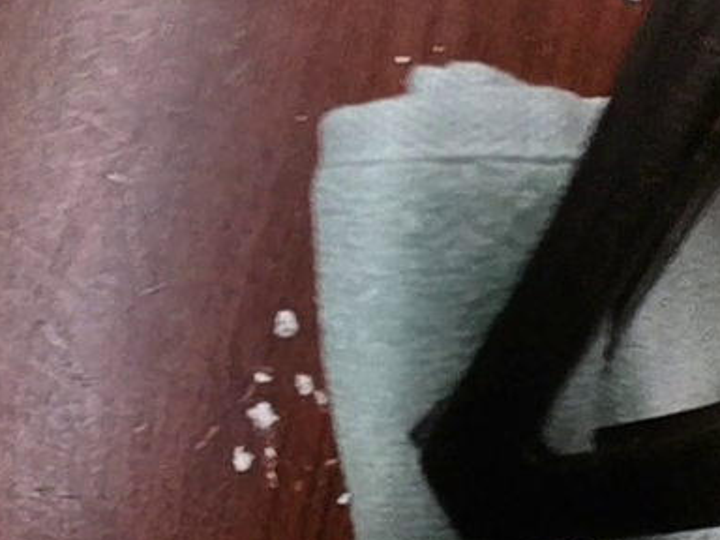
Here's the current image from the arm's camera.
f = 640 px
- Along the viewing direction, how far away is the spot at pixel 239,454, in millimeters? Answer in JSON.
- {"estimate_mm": 98}
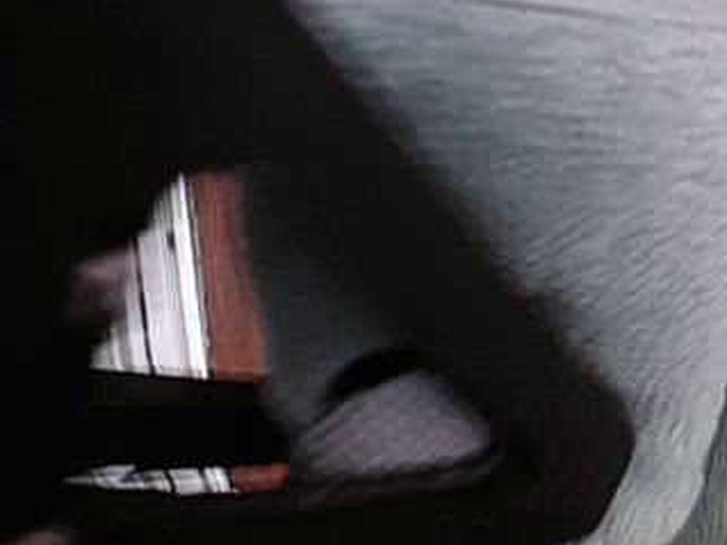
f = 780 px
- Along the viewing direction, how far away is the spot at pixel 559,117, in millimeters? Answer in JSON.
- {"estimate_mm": 83}
